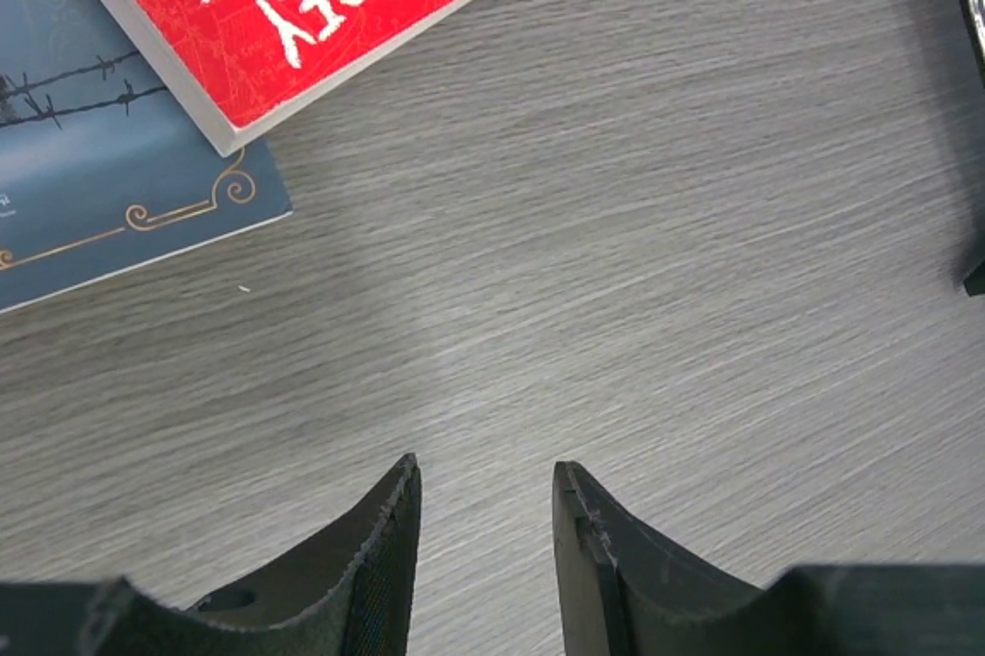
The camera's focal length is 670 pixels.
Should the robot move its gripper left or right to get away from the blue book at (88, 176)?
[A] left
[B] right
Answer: B
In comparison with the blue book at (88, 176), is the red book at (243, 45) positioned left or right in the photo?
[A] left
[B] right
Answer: B
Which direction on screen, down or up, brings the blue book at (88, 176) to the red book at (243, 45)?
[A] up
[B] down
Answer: A
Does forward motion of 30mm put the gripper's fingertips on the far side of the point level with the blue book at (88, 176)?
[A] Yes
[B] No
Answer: B
